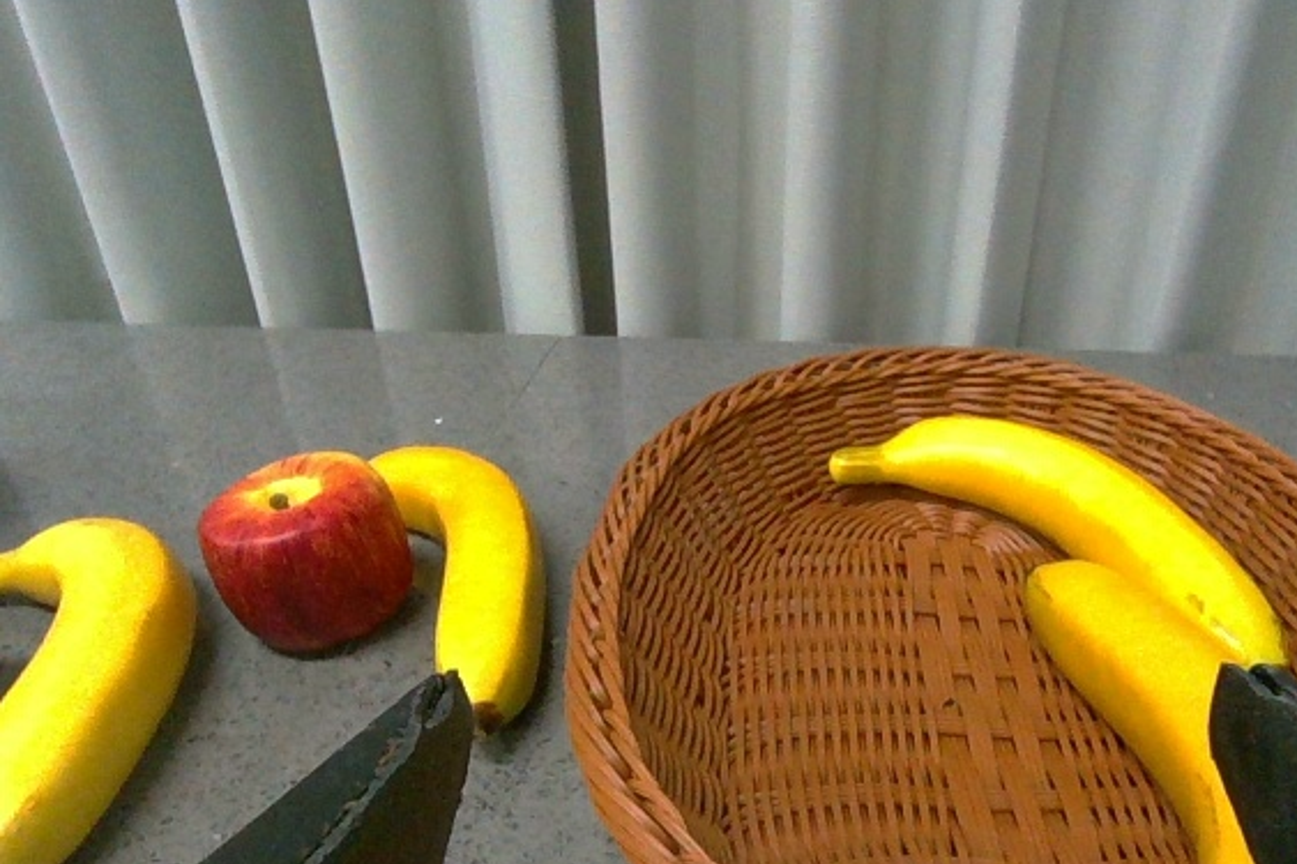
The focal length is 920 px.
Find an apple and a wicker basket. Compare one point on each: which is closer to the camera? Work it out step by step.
Apple: pixel (305, 542), depth ≈ 31.7 cm
Wicker basket: pixel (846, 775), depth ≈ 28.0 cm
Depths: 28.0 < 31.7
Answer: wicker basket
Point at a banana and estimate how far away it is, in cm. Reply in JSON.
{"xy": [88, 699], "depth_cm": 27.3}
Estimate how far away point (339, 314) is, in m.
0.66
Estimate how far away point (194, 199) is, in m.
0.63
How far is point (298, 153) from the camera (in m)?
0.60
